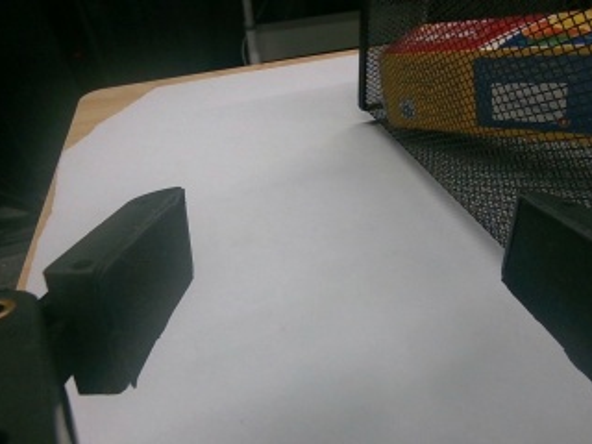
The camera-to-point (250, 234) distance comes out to 221 mm.
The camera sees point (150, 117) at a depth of 356 mm.
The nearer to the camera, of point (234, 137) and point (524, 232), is point (524, 232).
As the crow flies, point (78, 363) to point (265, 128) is 268 mm.
